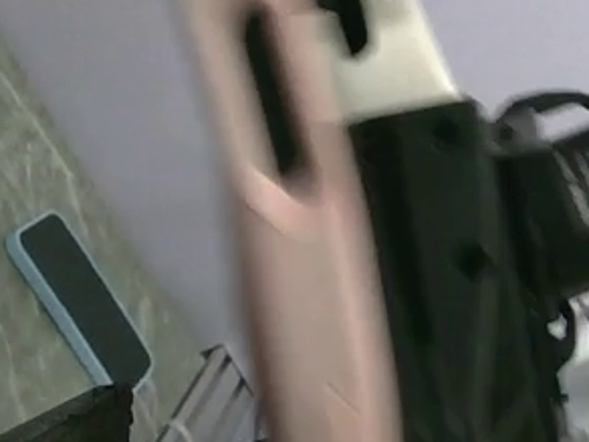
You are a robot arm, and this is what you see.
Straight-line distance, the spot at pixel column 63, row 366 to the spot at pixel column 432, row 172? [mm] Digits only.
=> 511
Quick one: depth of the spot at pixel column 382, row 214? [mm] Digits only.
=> 200
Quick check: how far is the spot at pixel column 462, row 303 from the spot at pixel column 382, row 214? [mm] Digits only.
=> 30
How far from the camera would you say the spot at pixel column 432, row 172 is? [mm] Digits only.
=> 199
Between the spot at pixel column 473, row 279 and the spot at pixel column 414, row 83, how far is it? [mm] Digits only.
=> 61
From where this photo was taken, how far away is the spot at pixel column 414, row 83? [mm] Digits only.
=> 225
